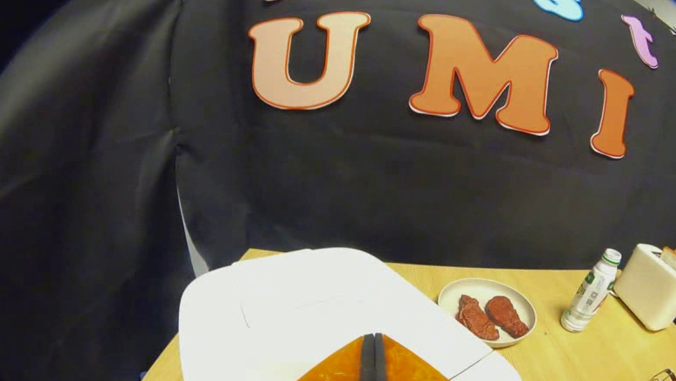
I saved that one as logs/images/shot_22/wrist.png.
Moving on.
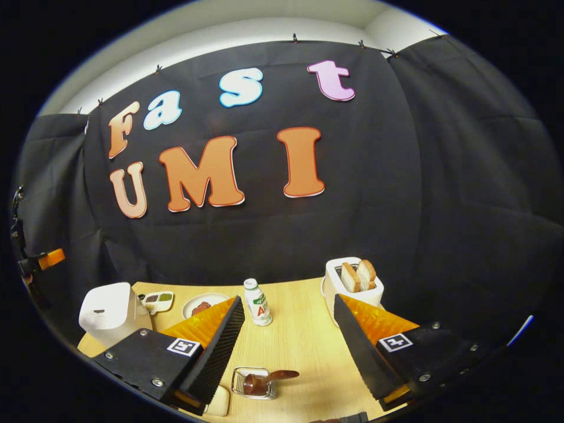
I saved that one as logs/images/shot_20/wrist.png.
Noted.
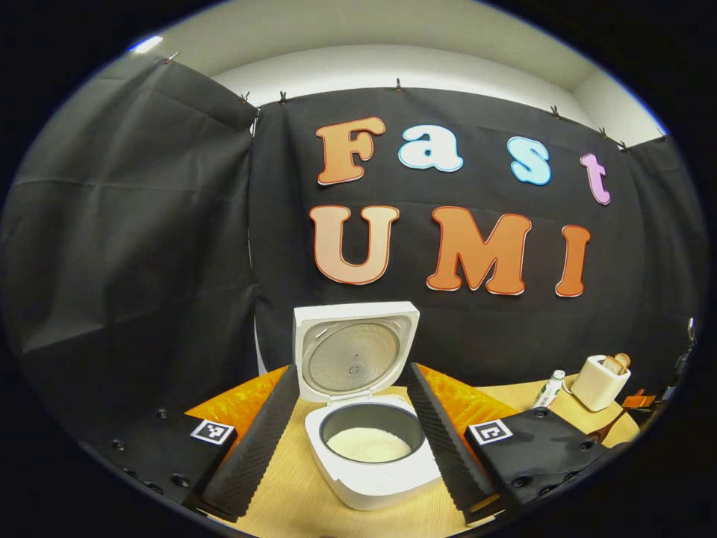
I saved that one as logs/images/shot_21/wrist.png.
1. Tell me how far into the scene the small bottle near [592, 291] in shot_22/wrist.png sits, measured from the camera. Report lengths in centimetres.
28.2
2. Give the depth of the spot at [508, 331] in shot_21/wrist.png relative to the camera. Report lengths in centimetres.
69.6
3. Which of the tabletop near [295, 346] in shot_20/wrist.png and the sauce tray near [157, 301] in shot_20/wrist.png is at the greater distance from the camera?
sauce tray
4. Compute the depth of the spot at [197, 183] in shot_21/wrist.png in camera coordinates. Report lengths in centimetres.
63.3
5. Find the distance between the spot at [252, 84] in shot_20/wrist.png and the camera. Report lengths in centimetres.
60.8
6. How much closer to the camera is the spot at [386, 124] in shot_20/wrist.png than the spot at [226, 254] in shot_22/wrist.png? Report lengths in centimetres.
22.1
